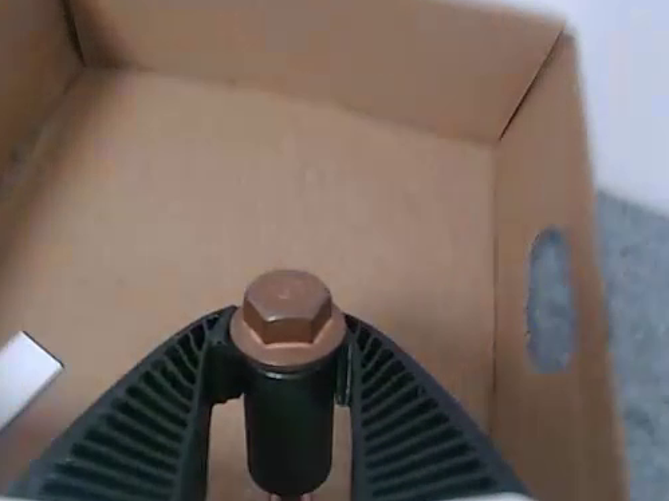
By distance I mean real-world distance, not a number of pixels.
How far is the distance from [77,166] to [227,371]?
155 millimetres

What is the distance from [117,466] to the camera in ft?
0.28

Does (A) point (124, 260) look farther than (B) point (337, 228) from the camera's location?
No

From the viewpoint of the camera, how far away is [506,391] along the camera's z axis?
20.8 cm

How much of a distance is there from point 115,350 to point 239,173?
0.09m

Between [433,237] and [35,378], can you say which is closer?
[35,378]

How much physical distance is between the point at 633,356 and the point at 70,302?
210mm

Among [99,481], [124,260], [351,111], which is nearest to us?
[99,481]

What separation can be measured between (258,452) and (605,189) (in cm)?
21.6

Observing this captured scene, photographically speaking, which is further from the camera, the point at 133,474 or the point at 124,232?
the point at 124,232

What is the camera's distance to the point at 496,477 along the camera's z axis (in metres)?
0.09

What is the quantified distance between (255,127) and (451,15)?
0.305 ft

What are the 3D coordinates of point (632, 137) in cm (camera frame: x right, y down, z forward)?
(12.3, -4.7, 25.2)

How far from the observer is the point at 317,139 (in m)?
0.26

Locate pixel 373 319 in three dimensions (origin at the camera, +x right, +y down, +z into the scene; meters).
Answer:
(0.014, 0.026, 0.225)

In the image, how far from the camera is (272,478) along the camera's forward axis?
0.13 metres

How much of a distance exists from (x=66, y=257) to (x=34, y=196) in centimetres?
3.1

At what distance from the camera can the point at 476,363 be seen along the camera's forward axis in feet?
0.73

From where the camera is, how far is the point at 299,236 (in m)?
0.24

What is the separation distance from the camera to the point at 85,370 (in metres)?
0.20

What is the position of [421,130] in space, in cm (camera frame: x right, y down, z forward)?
(4.0, -5.5, 27.7)

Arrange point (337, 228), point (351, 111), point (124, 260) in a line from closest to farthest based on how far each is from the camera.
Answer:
point (124, 260)
point (337, 228)
point (351, 111)

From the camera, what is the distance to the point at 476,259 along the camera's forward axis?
245mm
